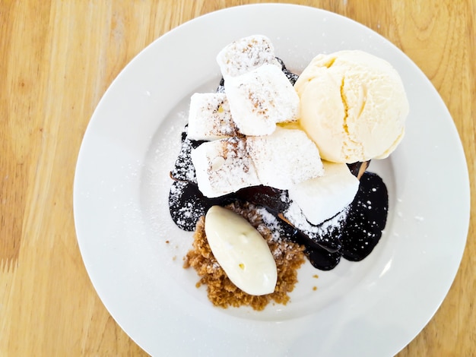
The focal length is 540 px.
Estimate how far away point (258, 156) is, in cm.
29.1
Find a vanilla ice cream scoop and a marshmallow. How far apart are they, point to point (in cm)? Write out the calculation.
Vanilla ice cream scoop: pixel (352, 106), depth ≈ 27.9 cm
Marshmallow: pixel (284, 158), depth ≈ 28.2 cm
Difference across the image ≈ 4.4 cm
Depth difference = 28.2 − 27.9 = 0.3 cm
Straight-line distance = √(difference across the image² + depth difference²) = √(4.4² + 0.3²) = 4.4 cm
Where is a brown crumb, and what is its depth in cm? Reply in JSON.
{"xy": [220, 278], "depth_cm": 35.2}
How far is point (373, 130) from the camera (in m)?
0.280
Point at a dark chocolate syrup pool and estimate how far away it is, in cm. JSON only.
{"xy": [275, 203], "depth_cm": 33.2}
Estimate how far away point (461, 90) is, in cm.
35.9
